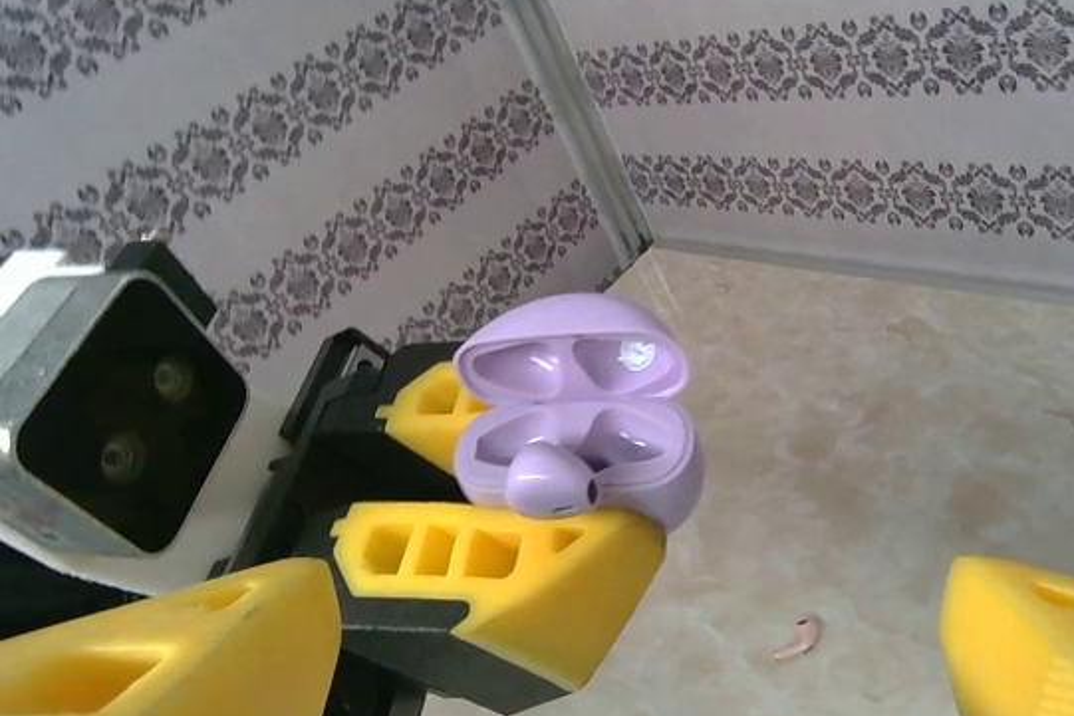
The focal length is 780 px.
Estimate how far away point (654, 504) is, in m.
0.148
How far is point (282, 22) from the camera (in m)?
0.689
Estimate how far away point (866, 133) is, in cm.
69.4
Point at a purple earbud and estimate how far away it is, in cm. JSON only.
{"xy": [548, 480], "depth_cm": 13.2}
